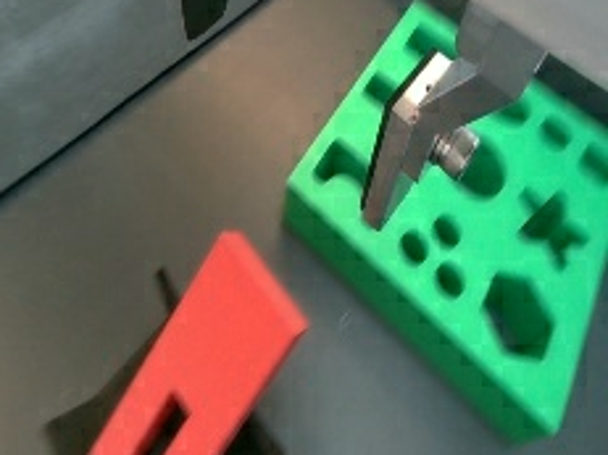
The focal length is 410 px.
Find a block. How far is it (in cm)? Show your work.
Pixel: (493, 274)
Edge pixels: (402, 333), (565, 103)
Apparent size = √((565 − 402)² + (333 − 103)²) = 282 px
Real size ≈ 24.0 cm
Depth = focal length × real size ÷ apparent size = 410 × 24.0 ÷ 282 = 34.9 cm
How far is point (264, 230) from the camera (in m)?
0.38
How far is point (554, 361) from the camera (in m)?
0.29
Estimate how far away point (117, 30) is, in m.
0.41
